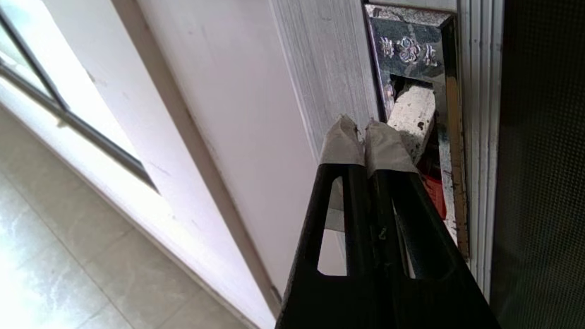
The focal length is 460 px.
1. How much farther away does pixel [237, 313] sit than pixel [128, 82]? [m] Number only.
0.81
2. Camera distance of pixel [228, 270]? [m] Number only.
1.38
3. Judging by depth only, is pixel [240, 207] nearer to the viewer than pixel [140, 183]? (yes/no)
yes
